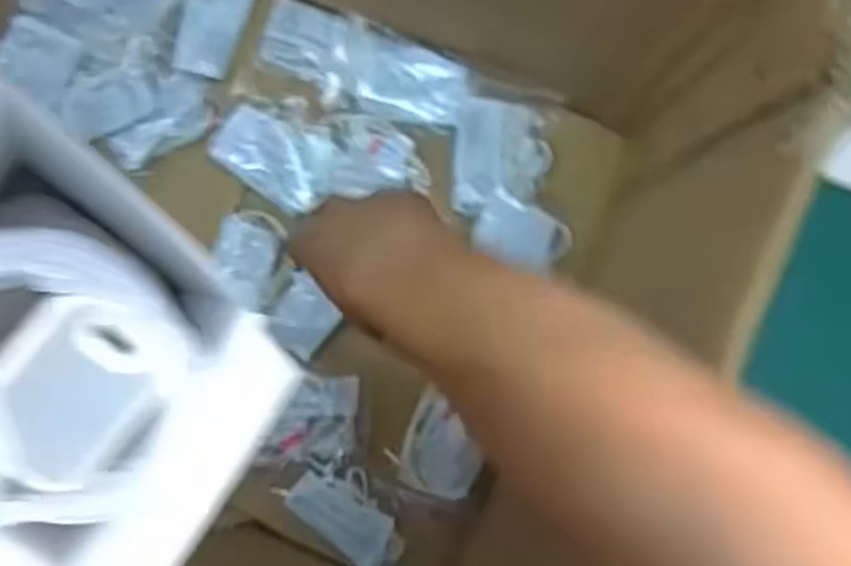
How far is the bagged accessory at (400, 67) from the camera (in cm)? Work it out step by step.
Endpoints: (345, 44), (470, 95)
Real span ≈ 8.9 cm
Span in the image = sqrt((470 - 345)^2 + (95 - 44)^2) = 135 px
Focal length ≈ 910 px
Depth = focal length * real span / span in the image = 910 * 8.9 / 135 = 60.0 cm
